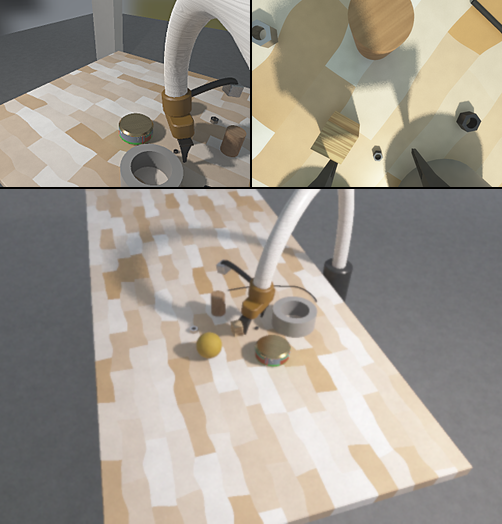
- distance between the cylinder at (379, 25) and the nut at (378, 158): 5 inches
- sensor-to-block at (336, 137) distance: 5 inches
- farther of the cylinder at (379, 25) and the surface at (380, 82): The surface at (380, 82)
